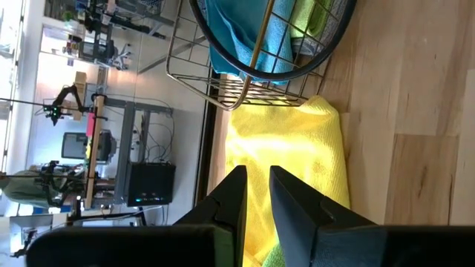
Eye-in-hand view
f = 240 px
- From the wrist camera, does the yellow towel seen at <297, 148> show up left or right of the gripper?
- Hmm, right.
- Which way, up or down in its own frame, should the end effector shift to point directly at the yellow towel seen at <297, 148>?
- Move down.
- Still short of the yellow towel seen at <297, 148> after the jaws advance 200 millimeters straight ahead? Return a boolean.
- False
